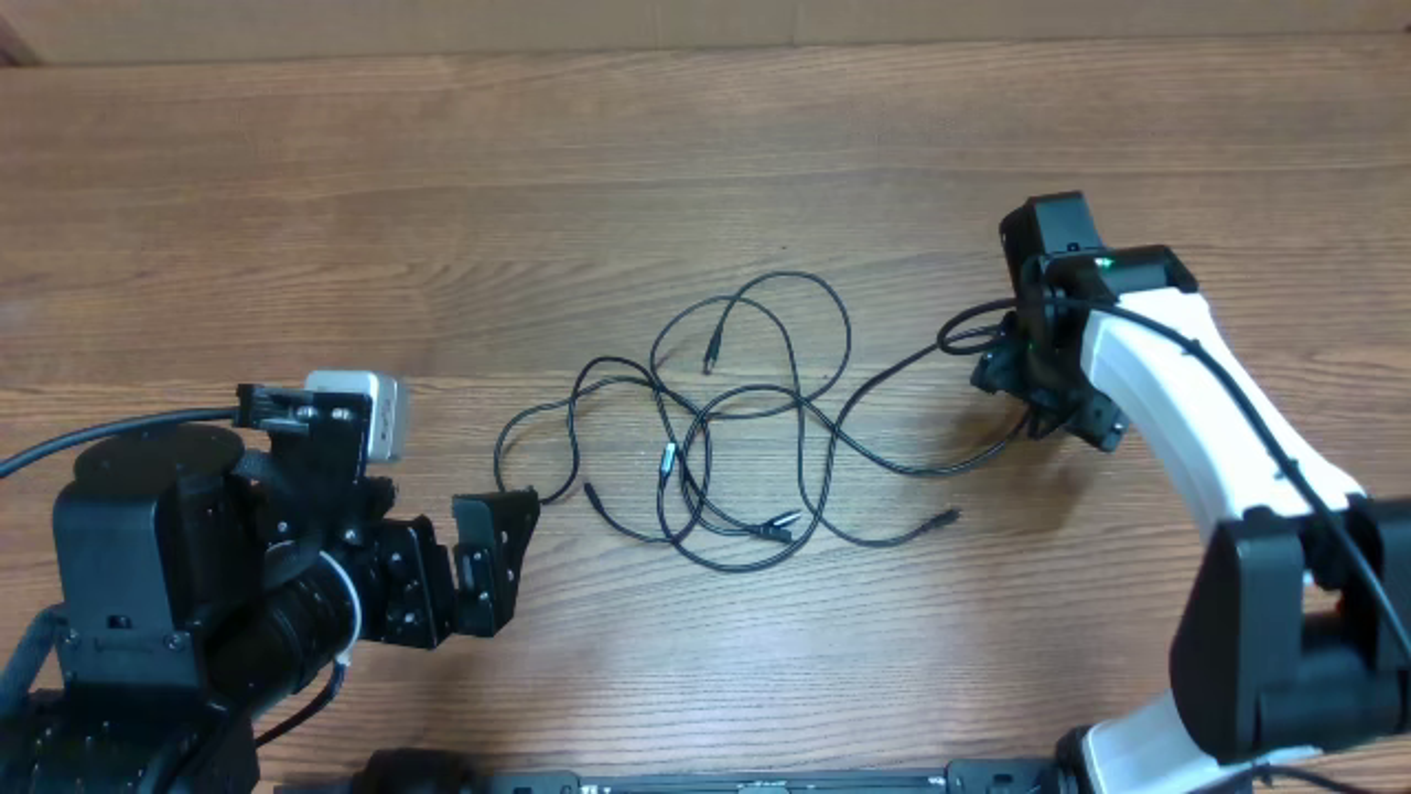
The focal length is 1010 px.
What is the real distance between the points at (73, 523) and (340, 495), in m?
0.156
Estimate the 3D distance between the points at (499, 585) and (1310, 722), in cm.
37.5
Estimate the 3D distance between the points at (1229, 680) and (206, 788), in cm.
42.0
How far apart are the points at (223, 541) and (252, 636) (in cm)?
5.1
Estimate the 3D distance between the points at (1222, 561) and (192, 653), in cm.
42.1
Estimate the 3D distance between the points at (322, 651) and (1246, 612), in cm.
40.0
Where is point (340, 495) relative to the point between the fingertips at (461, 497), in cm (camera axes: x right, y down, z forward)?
-4.1, -0.8, -7.4
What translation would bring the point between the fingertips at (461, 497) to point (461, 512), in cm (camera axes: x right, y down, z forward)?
2.2, -0.2, -9.2
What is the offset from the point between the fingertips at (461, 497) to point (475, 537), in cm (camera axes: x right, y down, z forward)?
2.8, 1.0, -9.1
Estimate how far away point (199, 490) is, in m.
0.360
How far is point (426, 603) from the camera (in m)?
0.462
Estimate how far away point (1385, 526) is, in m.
0.437
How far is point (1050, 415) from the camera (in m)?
0.777
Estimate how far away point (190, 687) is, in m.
0.359
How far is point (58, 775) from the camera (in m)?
0.314
